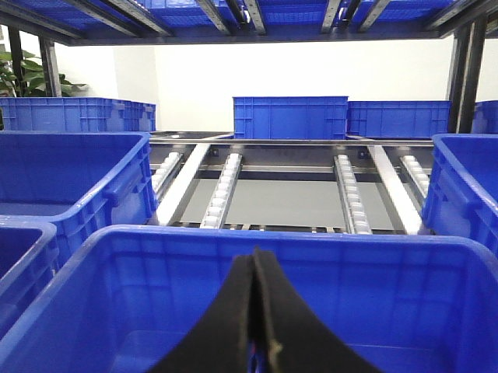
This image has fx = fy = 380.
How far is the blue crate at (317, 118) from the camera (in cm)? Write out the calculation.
Actual span: about 41.9 cm
Edge pixels: (234, 117), (345, 117)
Span in the image = 345 - 234 = 111 px
Distance from the camera = focal length * actual span / span in the image = 380 * 41.9 / 111 = 143.4 cm
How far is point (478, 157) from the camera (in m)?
0.705
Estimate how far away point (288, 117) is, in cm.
145.6
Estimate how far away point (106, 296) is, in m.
0.455
